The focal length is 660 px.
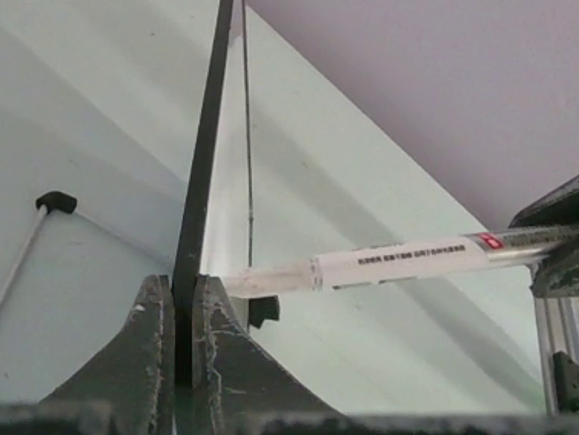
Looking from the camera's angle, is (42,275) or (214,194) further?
(42,275)

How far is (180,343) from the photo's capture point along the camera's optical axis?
0.376 feet

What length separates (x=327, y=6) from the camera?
84.8 centimetres

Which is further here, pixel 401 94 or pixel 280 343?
pixel 401 94

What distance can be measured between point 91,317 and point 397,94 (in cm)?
61.6

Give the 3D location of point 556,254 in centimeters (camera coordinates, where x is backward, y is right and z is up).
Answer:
(-19.6, 7.3, -1.0)

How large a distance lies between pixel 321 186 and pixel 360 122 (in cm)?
21.4

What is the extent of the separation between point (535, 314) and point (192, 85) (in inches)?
19.11

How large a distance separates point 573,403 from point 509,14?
1.433 ft

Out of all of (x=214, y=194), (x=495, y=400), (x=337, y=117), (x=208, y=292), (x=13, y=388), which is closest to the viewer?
(x=208, y=292)

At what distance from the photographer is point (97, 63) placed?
520mm

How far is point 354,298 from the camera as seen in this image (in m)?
0.56

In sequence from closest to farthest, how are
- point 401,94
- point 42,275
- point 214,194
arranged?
point 214,194 < point 42,275 < point 401,94

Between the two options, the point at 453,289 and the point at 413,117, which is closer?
the point at 453,289

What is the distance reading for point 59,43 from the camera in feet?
1.64

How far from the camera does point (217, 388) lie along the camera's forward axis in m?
0.08

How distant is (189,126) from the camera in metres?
0.56

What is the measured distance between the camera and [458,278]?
733 mm

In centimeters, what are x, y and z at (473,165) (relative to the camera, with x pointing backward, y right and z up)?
(-90.0, 23.5, 6.8)

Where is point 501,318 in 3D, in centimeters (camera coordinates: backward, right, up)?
(-74.1, 22.1, -10.8)

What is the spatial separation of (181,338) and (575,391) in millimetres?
686

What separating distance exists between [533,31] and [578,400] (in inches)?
16.36

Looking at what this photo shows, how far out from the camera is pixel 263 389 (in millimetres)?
84
